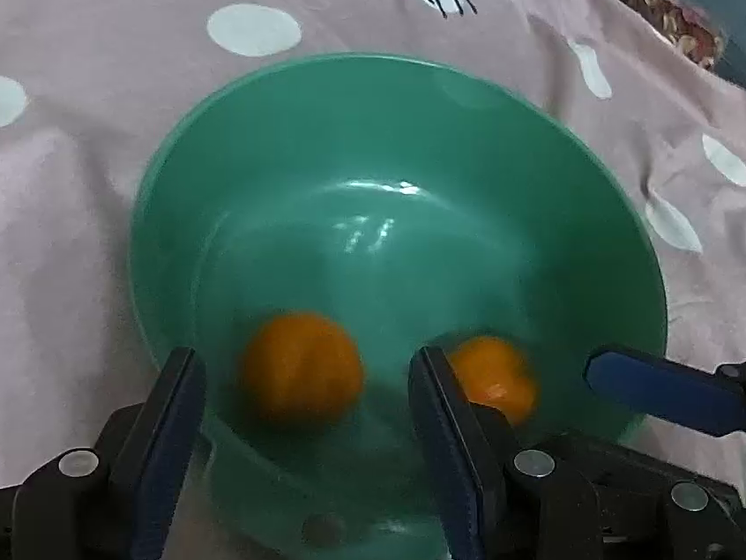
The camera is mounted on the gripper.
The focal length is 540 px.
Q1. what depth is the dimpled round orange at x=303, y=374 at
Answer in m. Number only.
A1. 0.188

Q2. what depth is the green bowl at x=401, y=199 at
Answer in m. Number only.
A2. 0.282

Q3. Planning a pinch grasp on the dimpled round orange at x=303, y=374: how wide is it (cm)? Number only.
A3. 4.6

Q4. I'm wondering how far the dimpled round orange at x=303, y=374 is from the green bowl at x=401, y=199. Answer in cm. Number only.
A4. 12.5

